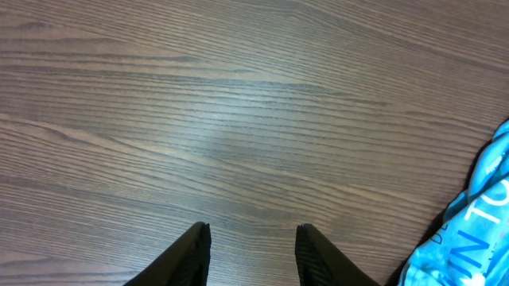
For the fingertips to meet the light blue cloth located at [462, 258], what sideways, vertical and forward/back shift is required in mm? Format: JSON Use signs: + is right and up and forward. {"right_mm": 259, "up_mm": -191, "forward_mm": 158}
